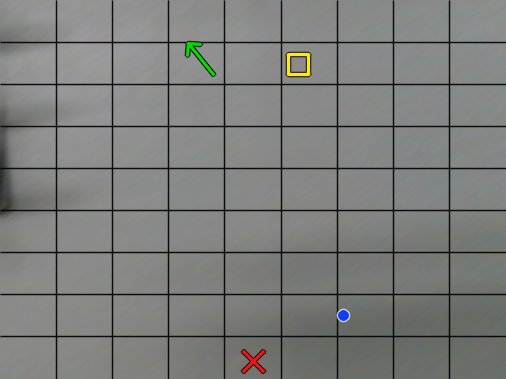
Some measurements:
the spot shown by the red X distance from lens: 0.582 metres.
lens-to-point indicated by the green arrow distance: 0.543 metres.
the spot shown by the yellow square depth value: 0.557 metres.
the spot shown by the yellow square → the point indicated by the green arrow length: 0.098 metres.
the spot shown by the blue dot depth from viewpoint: 0.587 metres.
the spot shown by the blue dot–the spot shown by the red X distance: 0.094 metres.
